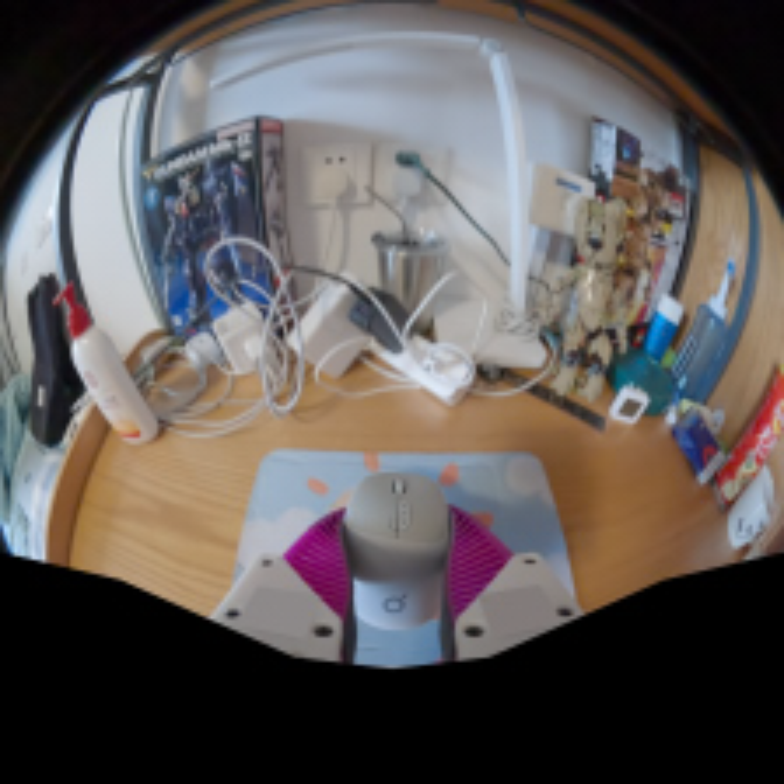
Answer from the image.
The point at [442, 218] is 0.147 m above the table.
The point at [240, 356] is 0.027 m above the table.
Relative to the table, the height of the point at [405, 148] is 0.244 m.
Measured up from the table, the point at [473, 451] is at 0.000 m.
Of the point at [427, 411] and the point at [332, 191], the point at [332, 191] is higher.
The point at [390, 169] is 0.213 m above the table.
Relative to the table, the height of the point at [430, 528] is 0.104 m.
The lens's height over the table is 0.230 m.
